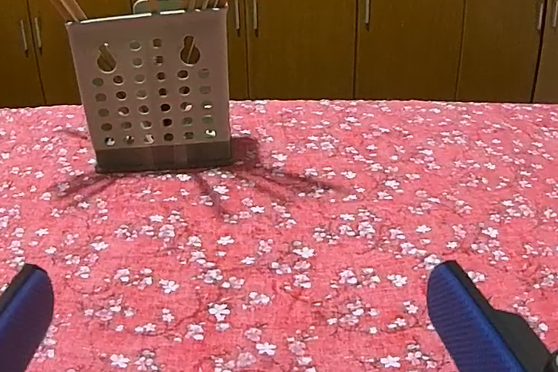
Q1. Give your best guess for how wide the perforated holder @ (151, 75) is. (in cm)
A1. 12.8

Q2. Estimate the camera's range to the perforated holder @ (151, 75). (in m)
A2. 0.369

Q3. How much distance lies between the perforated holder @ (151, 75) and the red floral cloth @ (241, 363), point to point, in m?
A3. 0.238

